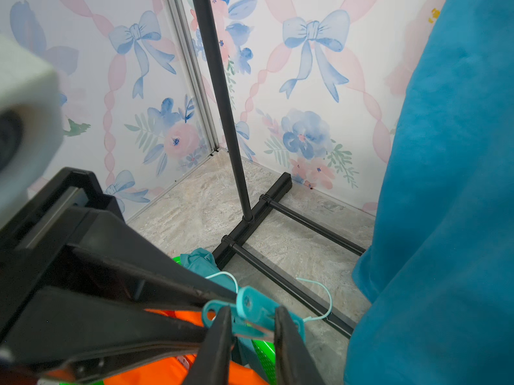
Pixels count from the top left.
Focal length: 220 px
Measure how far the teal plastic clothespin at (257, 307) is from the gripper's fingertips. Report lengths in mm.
4 millimeters
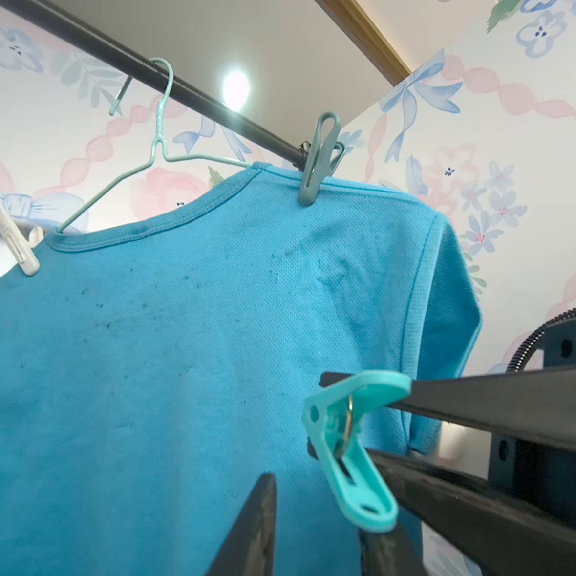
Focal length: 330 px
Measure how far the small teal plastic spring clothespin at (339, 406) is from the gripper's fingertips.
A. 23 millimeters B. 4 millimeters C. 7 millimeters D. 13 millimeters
A
